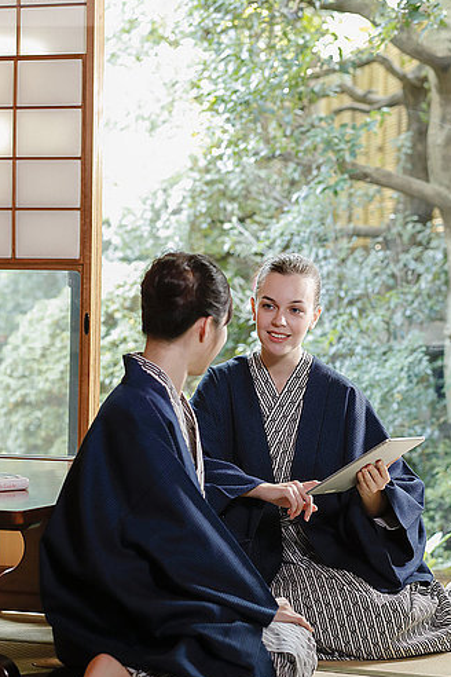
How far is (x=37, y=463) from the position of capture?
164 inches

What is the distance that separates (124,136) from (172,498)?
4.80 meters

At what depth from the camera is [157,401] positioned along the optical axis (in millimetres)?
2750

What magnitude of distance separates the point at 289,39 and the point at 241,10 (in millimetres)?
366

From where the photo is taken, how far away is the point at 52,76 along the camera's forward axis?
4.92m

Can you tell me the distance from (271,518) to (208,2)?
13.6 ft

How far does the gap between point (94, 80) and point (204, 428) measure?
6.47 feet

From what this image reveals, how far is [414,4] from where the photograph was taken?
6145mm

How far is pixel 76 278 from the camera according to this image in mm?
4887

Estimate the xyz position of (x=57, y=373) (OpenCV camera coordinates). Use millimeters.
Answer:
(-1092, 227, 7256)

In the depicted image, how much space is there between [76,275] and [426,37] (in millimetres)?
2593

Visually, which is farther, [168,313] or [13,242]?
[13,242]

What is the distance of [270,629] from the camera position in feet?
9.06

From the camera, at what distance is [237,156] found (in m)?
6.76

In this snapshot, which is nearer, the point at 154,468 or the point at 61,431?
the point at 154,468

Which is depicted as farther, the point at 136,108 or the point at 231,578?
the point at 136,108

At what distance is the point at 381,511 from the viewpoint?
340 cm

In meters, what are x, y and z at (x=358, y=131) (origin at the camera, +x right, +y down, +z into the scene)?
(0.76, -1.19, 6.42)

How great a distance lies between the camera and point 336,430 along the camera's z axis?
3.49 meters

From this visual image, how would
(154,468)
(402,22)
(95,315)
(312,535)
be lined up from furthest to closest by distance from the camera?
(402,22) → (95,315) → (312,535) → (154,468)

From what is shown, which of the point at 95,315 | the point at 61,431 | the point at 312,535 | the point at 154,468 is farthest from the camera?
the point at 61,431

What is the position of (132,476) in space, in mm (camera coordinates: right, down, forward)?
(-221, 330, 2669)

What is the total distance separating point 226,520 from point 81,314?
1.68 m
